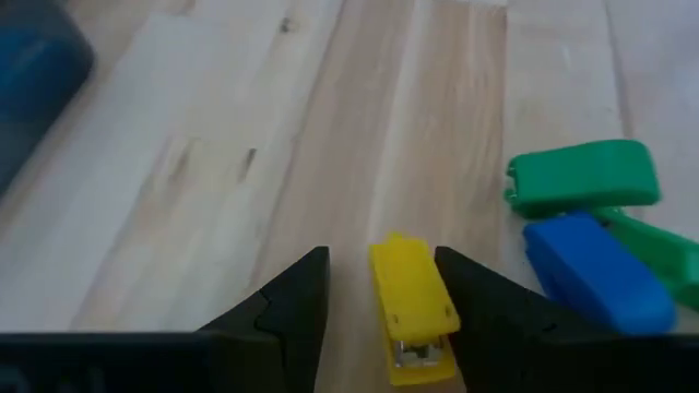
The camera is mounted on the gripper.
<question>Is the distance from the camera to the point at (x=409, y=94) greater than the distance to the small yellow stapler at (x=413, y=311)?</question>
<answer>yes</answer>
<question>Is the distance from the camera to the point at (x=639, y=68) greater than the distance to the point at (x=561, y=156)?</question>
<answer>yes</answer>
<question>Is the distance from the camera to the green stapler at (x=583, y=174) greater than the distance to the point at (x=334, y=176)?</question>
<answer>no</answer>
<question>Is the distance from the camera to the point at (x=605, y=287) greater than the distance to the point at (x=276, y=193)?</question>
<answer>no</answer>
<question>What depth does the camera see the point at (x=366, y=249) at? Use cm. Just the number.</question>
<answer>12</answer>
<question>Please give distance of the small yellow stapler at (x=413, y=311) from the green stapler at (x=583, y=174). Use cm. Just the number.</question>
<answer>7</answer>
